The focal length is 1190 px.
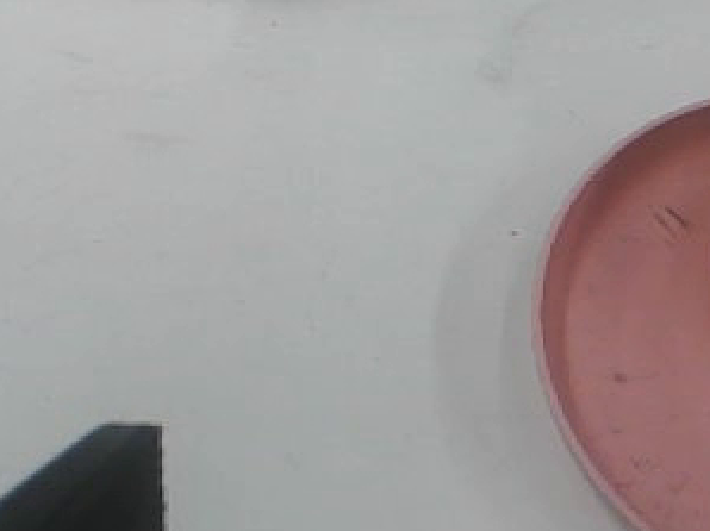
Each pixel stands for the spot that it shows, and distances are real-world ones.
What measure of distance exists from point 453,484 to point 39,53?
0.273 m

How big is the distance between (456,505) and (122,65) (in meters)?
0.250

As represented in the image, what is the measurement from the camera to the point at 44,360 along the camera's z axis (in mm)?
434

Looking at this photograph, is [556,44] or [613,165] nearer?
[613,165]

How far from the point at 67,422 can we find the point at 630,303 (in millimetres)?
195

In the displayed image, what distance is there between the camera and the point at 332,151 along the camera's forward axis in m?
0.481

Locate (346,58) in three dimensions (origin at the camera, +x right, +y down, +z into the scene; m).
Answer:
(-0.004, -0.090, 0.514)

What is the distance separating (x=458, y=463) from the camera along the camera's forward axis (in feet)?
1.288

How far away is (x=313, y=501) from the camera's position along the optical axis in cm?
39.1

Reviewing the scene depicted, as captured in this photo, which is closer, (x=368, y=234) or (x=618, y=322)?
(x=618, y=322)

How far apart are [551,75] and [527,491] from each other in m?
0.194

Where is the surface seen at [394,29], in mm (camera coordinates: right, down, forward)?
(17, -104, 523)

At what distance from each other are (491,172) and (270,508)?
158 mm

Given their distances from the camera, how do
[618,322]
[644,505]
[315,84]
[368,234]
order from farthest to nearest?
1. [315,84]
2. [368,234]
3. [618,322]
4. [644,505]

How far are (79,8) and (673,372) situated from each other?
12.32 inches

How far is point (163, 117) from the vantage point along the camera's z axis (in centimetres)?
50.2

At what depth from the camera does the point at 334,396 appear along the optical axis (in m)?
0.413

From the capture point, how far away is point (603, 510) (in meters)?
0.377

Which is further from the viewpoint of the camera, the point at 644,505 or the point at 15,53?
the point at 15,53

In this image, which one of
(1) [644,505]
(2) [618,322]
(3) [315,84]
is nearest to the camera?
(1) [644,505]

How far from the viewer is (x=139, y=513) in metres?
0.115

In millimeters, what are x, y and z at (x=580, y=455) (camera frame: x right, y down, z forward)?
(69, 59, 364)

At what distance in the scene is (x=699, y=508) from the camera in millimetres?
368
